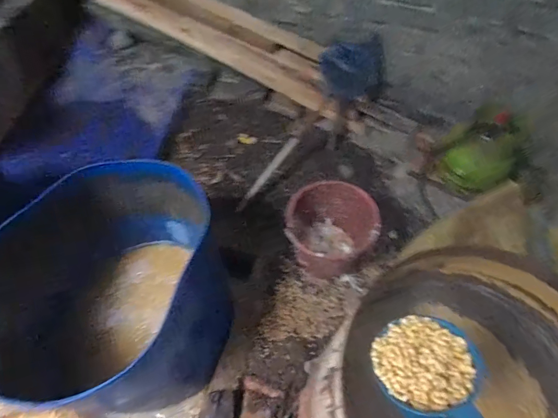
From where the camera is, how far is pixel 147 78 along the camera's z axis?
1.820 m

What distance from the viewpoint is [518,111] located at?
135.1cm

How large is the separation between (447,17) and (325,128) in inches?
25.39

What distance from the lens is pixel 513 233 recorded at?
150.5cm

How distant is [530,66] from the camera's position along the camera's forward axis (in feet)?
4.126

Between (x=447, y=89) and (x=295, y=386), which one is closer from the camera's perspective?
(x=295, y=386)

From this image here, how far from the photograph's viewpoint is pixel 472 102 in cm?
143.8

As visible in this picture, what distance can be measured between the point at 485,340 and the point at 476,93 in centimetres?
89.5

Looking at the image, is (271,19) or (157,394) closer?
(157,394)

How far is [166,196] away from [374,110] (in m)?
0.955

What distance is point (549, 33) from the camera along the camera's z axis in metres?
1.134

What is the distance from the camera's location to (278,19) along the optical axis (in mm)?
1593

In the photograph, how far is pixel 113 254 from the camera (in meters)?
1.331

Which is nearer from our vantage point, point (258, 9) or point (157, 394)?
point (157, 394)

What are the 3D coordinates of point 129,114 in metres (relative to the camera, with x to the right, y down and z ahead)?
(-0.720, -0.456, 1.831)

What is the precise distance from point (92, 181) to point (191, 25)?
0.895 metres

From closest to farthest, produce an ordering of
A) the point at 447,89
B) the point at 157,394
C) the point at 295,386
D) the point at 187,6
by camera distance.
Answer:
the point at 295,386
the point at 157,394
the point at 447,89
the point at 187,6

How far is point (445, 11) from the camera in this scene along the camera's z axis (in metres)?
1.274

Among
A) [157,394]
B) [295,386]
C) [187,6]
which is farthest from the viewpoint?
[187,6]

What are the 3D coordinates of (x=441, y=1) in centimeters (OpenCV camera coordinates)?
(53.6, -68.6, 125.4)

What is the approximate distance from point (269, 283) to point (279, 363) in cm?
28.1

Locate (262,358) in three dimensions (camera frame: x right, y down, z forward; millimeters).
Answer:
(-55, 481, 1223)

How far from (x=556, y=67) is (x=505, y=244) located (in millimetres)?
700
